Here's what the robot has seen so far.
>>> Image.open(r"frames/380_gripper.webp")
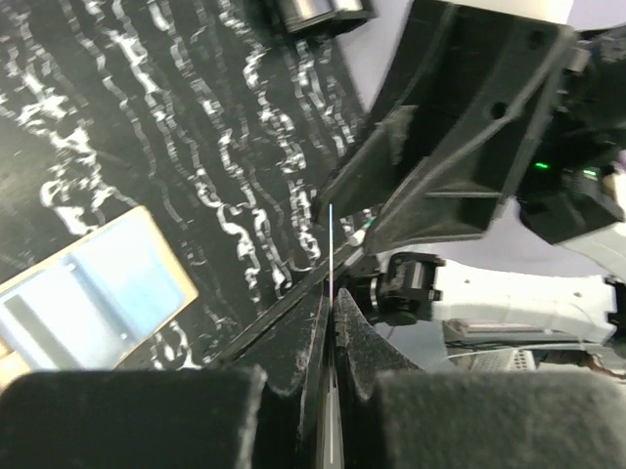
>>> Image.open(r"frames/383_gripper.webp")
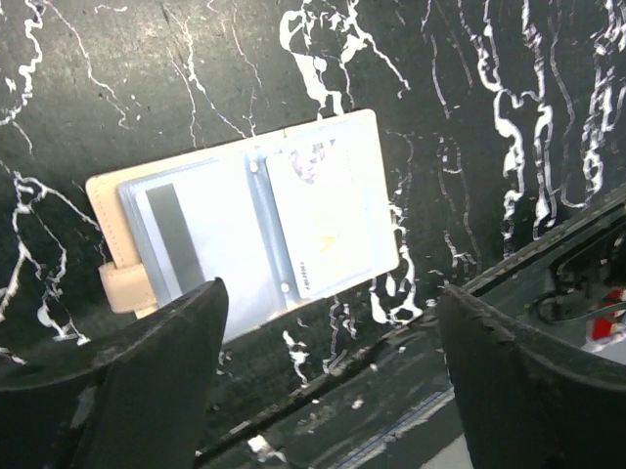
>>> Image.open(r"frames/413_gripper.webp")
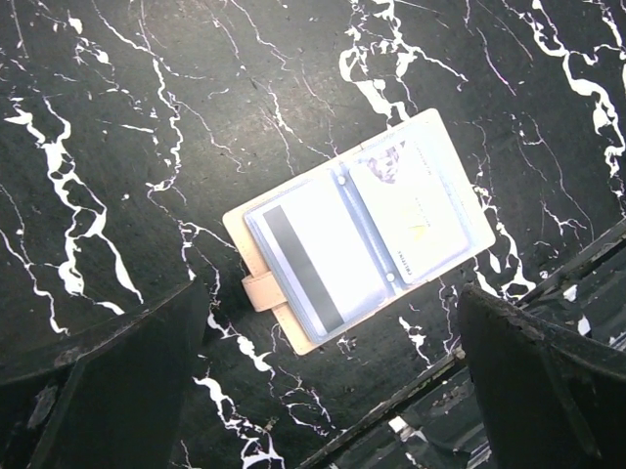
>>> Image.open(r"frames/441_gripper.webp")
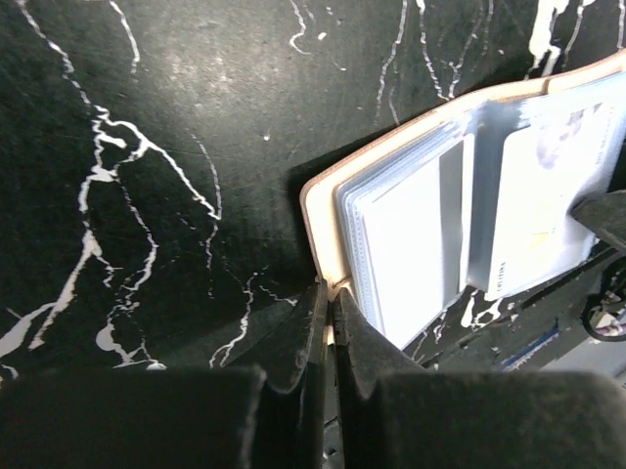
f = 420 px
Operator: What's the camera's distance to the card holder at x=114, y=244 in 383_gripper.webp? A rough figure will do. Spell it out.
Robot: Twenty centimetres.
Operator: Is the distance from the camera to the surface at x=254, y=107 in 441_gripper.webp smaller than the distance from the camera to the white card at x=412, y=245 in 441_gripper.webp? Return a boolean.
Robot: True
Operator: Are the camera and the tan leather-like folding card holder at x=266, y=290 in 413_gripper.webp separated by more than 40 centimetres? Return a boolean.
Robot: False
